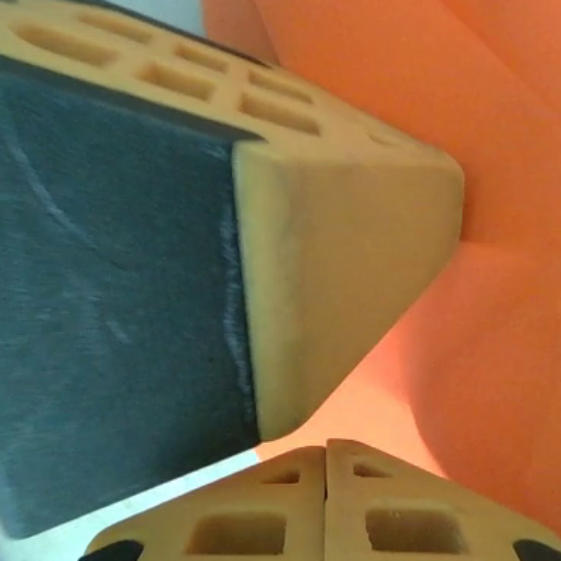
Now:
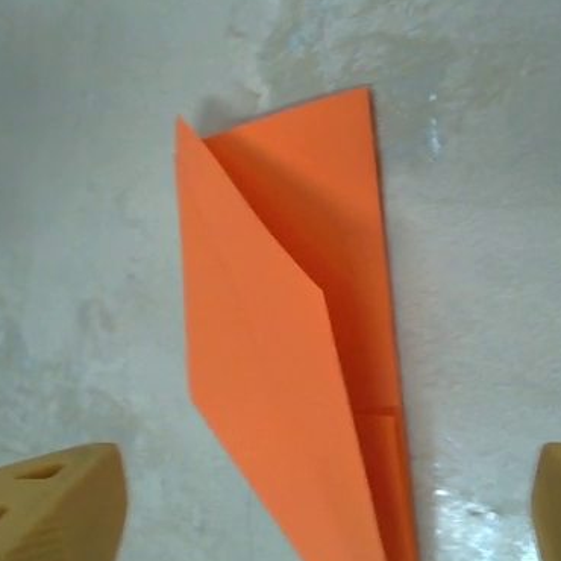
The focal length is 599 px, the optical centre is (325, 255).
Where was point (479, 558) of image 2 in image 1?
out of view
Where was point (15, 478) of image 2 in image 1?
on the gripper
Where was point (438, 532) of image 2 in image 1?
out of view
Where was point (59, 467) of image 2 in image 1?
on the gripper
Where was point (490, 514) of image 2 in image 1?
out of view
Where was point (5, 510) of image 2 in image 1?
on the gripper
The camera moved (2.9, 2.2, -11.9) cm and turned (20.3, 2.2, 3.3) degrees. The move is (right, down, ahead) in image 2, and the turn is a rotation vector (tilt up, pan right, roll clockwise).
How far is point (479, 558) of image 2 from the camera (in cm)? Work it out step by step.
In image 1: out of view, so can't triangulate
Depth by eye ≈ 16.6 cm
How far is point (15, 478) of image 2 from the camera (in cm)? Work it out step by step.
In image 1: it moves with the camera, so can't triangulate
Depth by eye ≈ 7.8 cm
